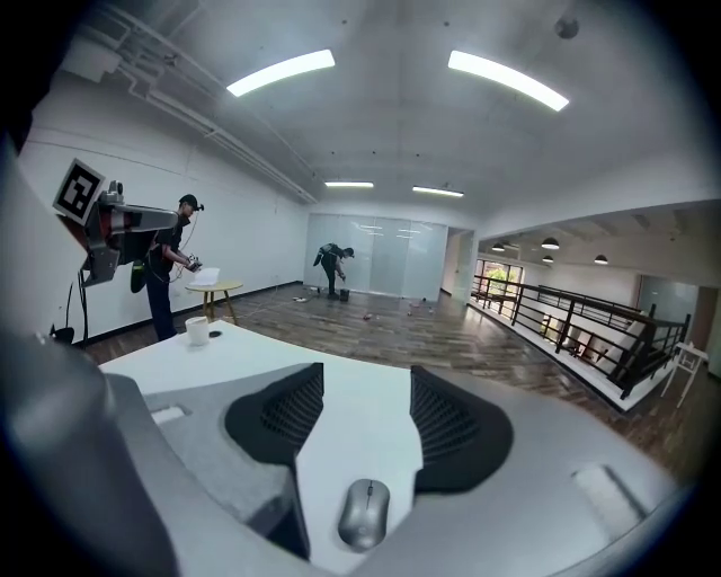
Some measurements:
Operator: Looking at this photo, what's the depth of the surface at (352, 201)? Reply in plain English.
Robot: From the lens, the surface at (352, 201) is about 4.28 m away.
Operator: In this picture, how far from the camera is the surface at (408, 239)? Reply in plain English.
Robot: The photo places the surface at (408, 239) at a depth of 4.26 m.
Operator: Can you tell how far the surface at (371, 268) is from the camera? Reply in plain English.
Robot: The surface at (371, 268) appears at a camera distance of 4.52 m.
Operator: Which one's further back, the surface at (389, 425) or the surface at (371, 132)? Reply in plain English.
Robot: Of the surface at (389, 425) and the surface at (371, 132), the one farther from the camera is the surface at (371, 132).
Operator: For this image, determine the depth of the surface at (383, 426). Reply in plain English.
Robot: The depth of the surface at (383, 426) is 0.28 m.
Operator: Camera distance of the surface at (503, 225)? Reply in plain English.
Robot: The distance from the camera to the surface at (503, 225) comes out to 2.98 m.
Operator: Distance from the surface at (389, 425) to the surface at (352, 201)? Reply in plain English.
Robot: The vector from the surface at (352, 201) to the surface at (389, 425) has a length of 4.77 m.
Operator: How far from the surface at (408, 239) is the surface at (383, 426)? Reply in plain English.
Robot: A string stretched from the surface at (383, 426) to the surface at (408, 239) would measure 4.38 m.
